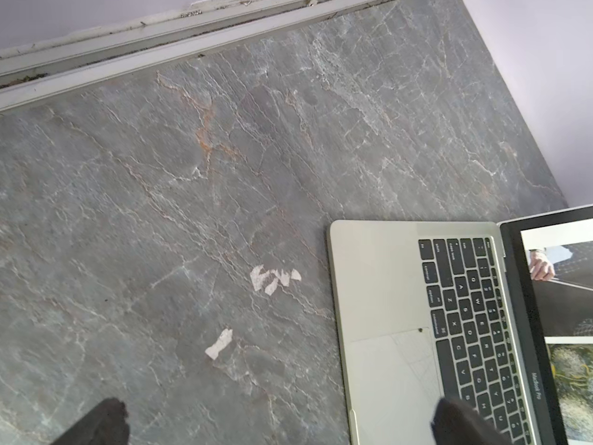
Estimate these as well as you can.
What advance is still needed to bring the fingertips level with the laptop at (x=550, y=317)? Report lengths in centimeters. Leave out the unit. -> 17.5
Give the lateral move that would center the gripper on the laptop at (x=550, y=317). Report lengths in centimeters. Leave out the unit. Use signs: + is right. -> +26.3
